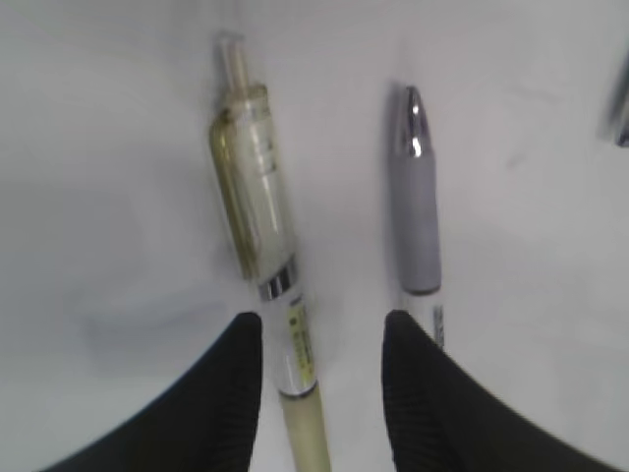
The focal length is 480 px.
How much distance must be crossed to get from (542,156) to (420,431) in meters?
0.089

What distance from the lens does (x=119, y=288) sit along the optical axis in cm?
12.4

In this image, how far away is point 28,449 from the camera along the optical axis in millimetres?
134

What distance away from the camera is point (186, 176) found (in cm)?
11.8

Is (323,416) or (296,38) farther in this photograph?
(323,416)

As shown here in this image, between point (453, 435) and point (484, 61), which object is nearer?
point (453, 435)

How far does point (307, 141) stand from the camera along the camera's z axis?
0.122 m

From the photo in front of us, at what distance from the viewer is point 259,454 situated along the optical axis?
153mm

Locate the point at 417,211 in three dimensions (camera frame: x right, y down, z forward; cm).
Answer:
(2.6, -0.2, 12.6)

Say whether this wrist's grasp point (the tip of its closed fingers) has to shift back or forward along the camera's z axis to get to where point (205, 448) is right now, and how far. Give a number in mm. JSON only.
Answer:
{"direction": "back", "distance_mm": 54}

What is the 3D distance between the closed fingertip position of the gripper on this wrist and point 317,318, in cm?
2.0

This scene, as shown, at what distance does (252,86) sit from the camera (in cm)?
11.2

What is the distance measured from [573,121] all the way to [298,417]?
0.115m

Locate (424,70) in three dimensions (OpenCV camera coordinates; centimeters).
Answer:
(2.7, -3.8, 12.3)

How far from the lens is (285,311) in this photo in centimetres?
12.8

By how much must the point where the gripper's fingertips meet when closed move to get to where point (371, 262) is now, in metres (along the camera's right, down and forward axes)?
(0.014, -0.020, 0.017)

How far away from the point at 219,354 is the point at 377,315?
6.2 cm

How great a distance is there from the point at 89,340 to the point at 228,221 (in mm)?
48

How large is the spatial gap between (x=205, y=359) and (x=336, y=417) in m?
0.076

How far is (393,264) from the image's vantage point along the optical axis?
14.0 centimetres

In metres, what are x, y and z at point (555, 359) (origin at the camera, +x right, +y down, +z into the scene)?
(0.082, 0.048, 0.167)

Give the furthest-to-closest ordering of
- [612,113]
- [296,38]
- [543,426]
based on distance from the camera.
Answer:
[543,426]
[612,113]
[296,38]

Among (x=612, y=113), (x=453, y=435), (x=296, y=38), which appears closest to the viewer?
(x=453, y=435)

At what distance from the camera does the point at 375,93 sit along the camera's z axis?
0.400ft

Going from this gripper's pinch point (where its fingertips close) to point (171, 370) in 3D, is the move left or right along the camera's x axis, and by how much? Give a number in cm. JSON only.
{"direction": "left", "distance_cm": 4.2}

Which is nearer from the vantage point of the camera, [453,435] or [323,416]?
[453,435]

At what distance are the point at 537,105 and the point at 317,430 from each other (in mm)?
111
